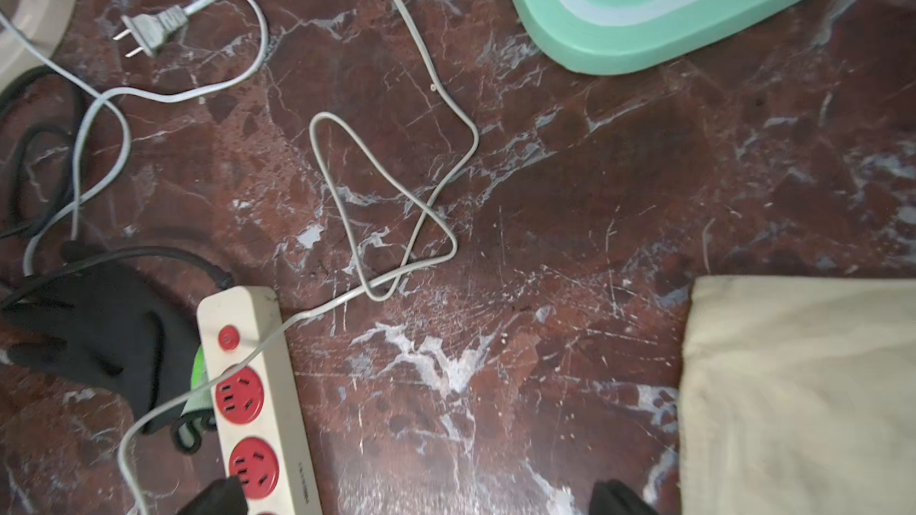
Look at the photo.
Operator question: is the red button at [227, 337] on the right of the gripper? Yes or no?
no
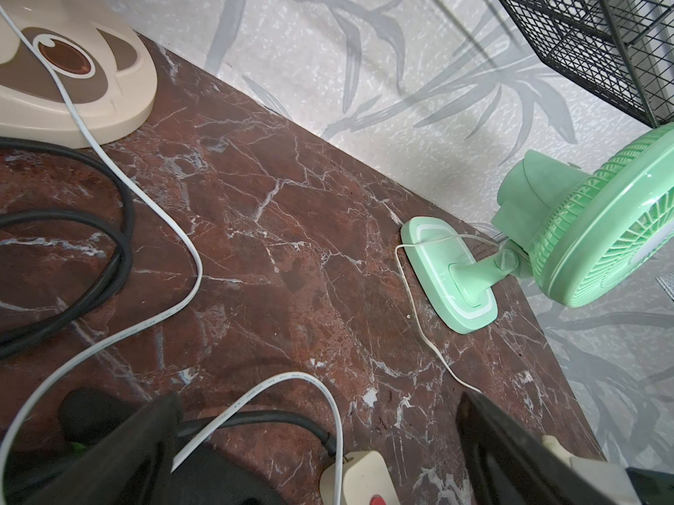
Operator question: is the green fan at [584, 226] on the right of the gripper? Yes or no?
yes
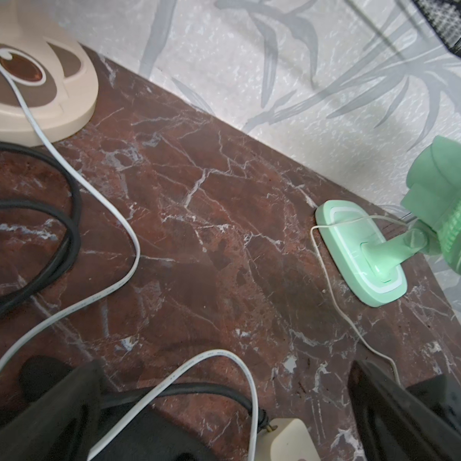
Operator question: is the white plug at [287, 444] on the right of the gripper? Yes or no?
yes
